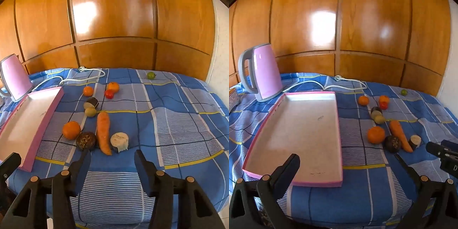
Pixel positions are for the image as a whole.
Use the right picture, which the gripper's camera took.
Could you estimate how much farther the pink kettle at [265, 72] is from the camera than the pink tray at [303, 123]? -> The pink kettle at [265, 72] is farther by 4.6 centimeters.
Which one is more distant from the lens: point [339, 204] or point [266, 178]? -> It's point [339, 204].
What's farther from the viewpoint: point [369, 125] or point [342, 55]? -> Point [342, 55] is further.
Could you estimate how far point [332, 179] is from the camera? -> Approximately 15.8 centimeters.
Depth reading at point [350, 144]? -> About 22.6 centimeters.
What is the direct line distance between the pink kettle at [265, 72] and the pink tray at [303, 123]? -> My estimate is 28.3 centimeters.
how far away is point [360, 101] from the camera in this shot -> 36.3 centimeters from the camera.
